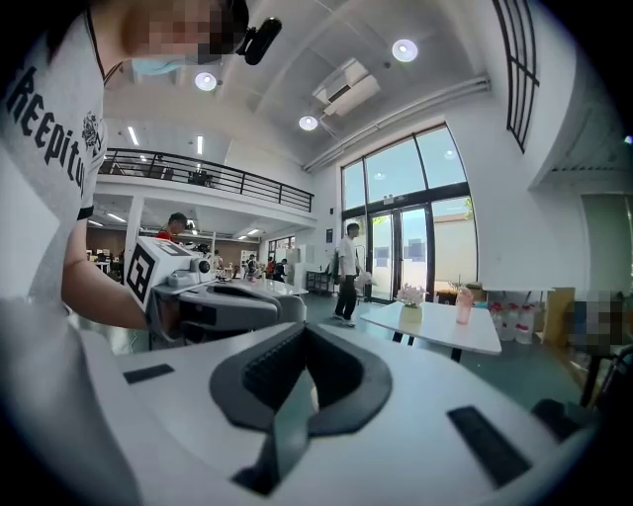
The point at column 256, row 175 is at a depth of 395cm.
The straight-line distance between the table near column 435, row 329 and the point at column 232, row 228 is 616cm.
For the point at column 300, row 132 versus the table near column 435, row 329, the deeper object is the point at column 300, row 132.
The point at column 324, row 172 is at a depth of 497cm.
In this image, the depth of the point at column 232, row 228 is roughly 540cm.
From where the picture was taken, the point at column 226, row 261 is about 563cm away.
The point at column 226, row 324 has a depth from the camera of 12cm.
